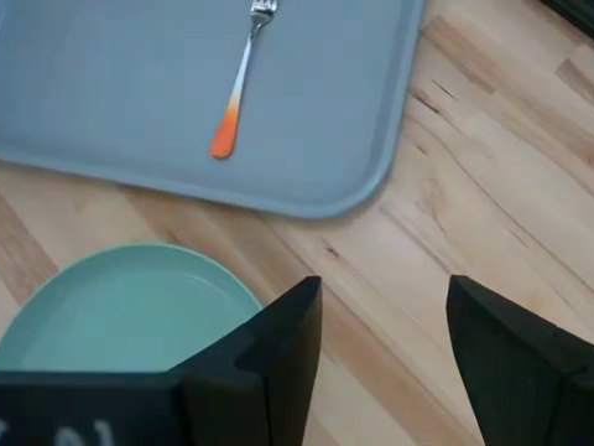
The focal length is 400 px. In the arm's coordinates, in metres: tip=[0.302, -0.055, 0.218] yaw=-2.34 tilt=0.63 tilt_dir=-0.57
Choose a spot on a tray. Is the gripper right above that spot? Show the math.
Tray: pixel (90, 79)
Spot straight below the gripper: (401, 318)
Gap right in the picture ≈ -0.305 m
Gap up in the picture ≈ 0.235 m
Picture right, in the arm's axes = (cos(yaw), sin(yaw)) = (cos(-2.34), sin(-2.34)) = (-0.696, -0.718)
Picture up, in the arm's axes = (-sin(yaw), cos(yaw)) = (0.718, -0.696)
Move = gap right × picture right + gap up × picture up = -0.305 × (-0.696, -0.718) + 0.235 × (0.718, -0.696) = (0.381, 0.055) m
Goal = tip + move = (0.302, -0.055) + (0.381, 0.055) = (0.683, 0.000) m
Length of the move = √(0.381² + 0.055²) = 0.385 m
Lined up (within 0.02 m)? 0.385 ≥ 0.02, so no
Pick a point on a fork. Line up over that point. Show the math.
Fork: pixel (261, 20)
Spot straight below the gripper: (401, 318)
Gap right in the picture ≈ -0.128 m
Gap up in the picture ≈ 0.288 m
Picture right, in the arm's axes = (cos(yaw), sin(yaw)) = (cos(-2.34), sin(-2.34)) = (-0.696, -0.718)
Picture up, in the arm's axes = (-sin(yaw), cos(yaw)) = (0.718, -0.696)
Move = gap right × picture right + gap up × picture up = -0.128 × (-0.696, -0.718) + 0.288 × (0.718, -0.696) = (0.296, -0.109) m
Goal = tip + move = (0.302, -0.055) + (0.296, -0.109) = (0.598, -0.164) m
Length of the move = √(0.296² + (-0.109)²) = 0.315 m
Lined up already (within 0.02 m)? 0.315 ≥ 0.02, so no
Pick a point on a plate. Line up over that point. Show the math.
Plate: pixel (146, 301)
Spot straight below the gripper: (401, 318)
Gap right in the picture ≈ -0.217 m
Gap up in the picture ≈ 0.014 m
Picture right, in the arm's axes = (cos(yaw), sin(yaw)) = (cos(-2.34), sin(-2.34)) = (-0.696, -0.718)
Picture up, in the arm's axes = (-sin(yaw), cos(yaw)) = (0.718, -0.696)
Move = gap right × picture right + gap up × picture up = -0.217 × (-0.696, -0.718) + 0.014 × (0.718, -0.696) = (0.161, 0.146) m
Goal = tip + move = (0.302, -0.055) + (0.161, 0.146) = (0.463, 0.091) m
Length of the move = √(0.161² + 0.146²) = 0.217 m
Lined up already (within 0.02 m)? 0.217 ≥ 0.02, so no
